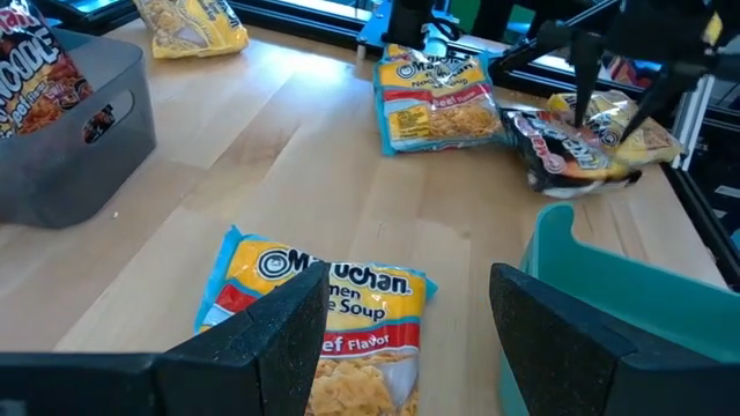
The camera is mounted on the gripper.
Let me know the depth of the spot at pixel x=713, y=97. (Unit: mm) Answer: Close to 516 millimeters.
what's the real distance the spot at pixel x=396, y=209 to the spot at pixel x=713, y=97
(Unit: mm) Answer: Close to 515 millimeters.
The spot at pixel x=674, y=281 — depth (mm)? Answer: It's roughly 259 millimeters from the lens.
